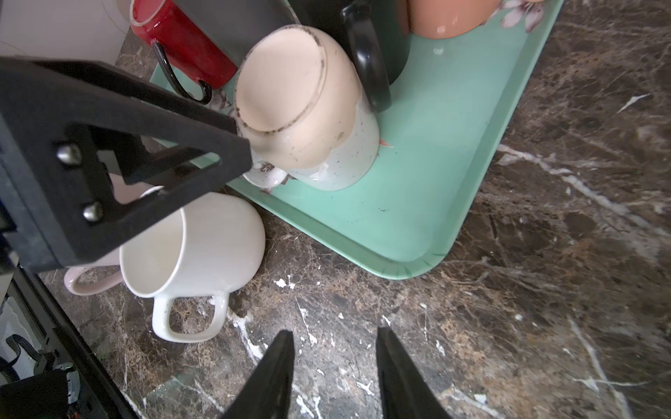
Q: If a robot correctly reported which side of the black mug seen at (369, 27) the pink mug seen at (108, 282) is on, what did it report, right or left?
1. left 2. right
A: 1
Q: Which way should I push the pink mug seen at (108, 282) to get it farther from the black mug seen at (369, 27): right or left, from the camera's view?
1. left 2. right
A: 1
